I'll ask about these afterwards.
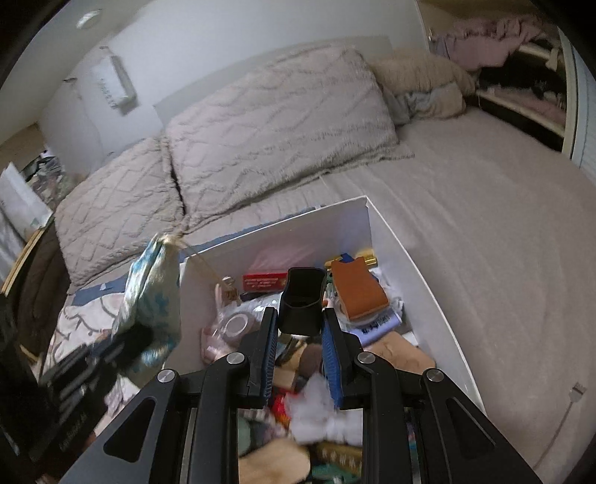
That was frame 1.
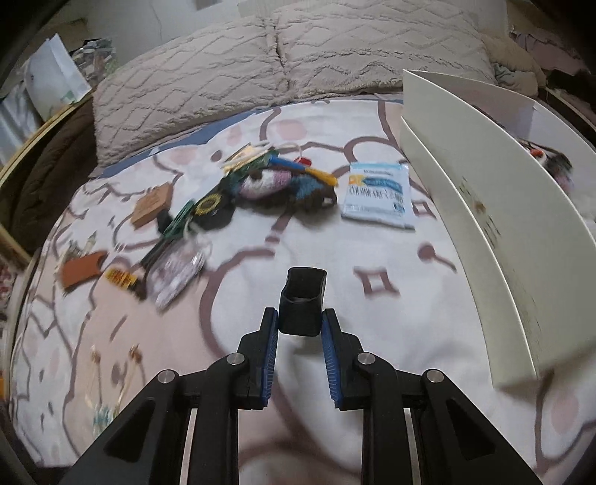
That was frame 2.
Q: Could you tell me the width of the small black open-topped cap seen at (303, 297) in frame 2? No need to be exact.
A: Around 2 centimeters
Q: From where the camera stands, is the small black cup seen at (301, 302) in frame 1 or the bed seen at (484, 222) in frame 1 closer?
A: The small black cup
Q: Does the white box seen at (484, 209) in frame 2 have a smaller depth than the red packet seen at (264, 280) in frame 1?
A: Yes
